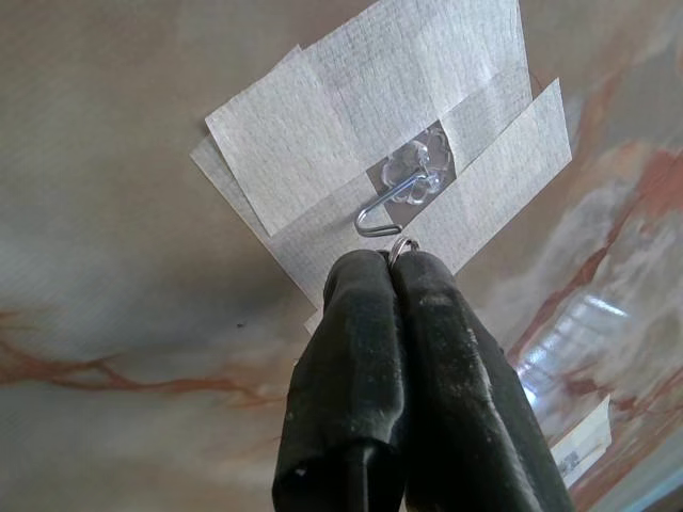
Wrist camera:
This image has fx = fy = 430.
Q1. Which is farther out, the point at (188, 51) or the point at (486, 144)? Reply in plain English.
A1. I'd go with the point at (486, 144).

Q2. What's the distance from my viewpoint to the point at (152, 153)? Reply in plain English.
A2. Approximately 0.094 meters.

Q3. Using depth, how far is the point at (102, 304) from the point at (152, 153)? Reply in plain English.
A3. 0.038 meters or so.

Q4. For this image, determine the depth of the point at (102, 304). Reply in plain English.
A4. About 0.102 meters.

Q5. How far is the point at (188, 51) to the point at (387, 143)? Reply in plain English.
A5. Roughly 0.055 meters.

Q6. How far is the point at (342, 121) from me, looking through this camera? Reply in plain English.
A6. I'd say 0.111 meters.

